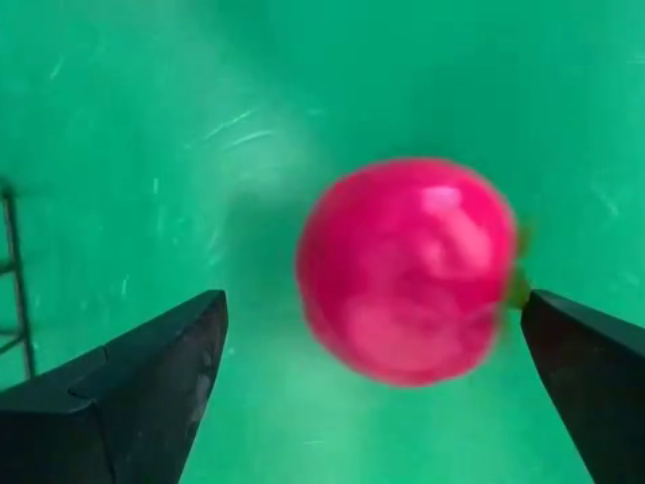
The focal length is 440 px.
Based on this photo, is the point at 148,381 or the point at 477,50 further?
the point at 477,50

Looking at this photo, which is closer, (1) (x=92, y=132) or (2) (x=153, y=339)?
(2) (x=153, y=339)

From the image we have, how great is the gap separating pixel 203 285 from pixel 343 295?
3.04 inches

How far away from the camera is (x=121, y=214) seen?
0.587ft

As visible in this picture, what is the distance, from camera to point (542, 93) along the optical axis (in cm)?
15.6

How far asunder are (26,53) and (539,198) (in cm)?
20.6

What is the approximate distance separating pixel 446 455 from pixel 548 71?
155 millimetres

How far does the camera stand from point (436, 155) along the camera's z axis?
0.16m

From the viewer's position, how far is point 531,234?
0.532 ft

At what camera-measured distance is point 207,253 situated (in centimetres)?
17.7

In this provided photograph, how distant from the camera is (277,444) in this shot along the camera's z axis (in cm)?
18.3

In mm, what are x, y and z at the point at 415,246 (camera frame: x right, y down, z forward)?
(24, 1, 113)

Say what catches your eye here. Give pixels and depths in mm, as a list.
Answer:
- tomato [407,269]: 114 mm

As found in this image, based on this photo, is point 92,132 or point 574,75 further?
point 92,132

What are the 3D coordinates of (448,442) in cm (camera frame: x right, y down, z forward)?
(5.1, 8.2, 17.6)

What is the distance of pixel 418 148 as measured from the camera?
16.3 cm

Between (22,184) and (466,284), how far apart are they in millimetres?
177

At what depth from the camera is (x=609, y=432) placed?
0.08 meters
